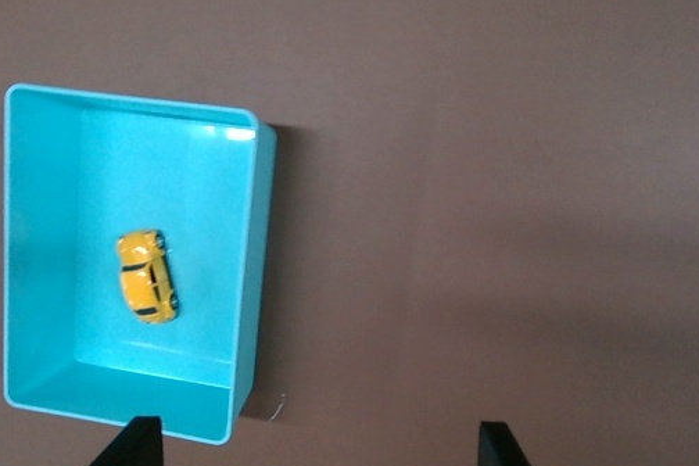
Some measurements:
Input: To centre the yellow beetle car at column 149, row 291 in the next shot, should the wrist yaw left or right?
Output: Left.
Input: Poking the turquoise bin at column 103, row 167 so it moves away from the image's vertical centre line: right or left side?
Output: Right.
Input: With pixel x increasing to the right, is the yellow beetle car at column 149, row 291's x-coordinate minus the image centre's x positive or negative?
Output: Negative.
